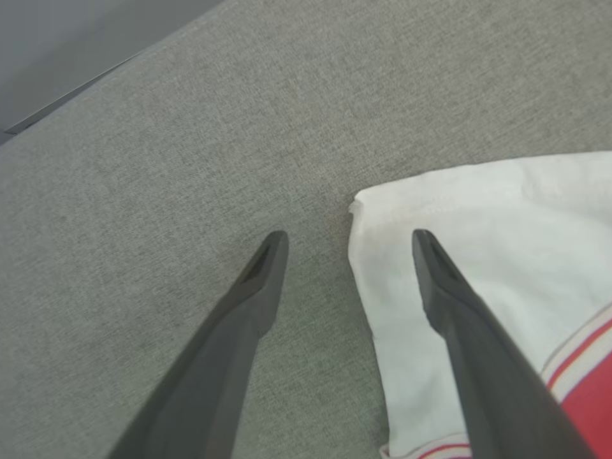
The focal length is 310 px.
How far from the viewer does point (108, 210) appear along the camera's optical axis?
0.144 meters

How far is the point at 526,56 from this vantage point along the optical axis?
12.2 cm

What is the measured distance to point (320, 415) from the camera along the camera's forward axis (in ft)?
0.440

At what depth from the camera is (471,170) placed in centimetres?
12.4

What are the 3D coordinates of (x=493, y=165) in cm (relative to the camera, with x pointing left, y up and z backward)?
(-8.0, 2.7, -12.3)

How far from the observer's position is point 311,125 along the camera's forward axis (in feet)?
0.436

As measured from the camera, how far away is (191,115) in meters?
0.141

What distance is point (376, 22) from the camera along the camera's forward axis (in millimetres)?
133

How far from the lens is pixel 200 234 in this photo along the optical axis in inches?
5.43

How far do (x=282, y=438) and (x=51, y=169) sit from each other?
0.159 m

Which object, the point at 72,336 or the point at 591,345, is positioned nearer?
the point at 591,345

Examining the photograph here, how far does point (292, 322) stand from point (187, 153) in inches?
3.39

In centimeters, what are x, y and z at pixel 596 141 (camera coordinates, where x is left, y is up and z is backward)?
(-12.6, 3.8, -11.8)

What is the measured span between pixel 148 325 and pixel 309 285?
72mm

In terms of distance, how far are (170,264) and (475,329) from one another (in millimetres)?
121

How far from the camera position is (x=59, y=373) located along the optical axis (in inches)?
5.78

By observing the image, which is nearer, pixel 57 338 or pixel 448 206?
pixel 448 206

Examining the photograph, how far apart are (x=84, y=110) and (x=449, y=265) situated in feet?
0.560

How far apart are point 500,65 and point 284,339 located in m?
0.151

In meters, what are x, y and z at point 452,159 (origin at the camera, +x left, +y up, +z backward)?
(-0.062, 0.030, -0.125)
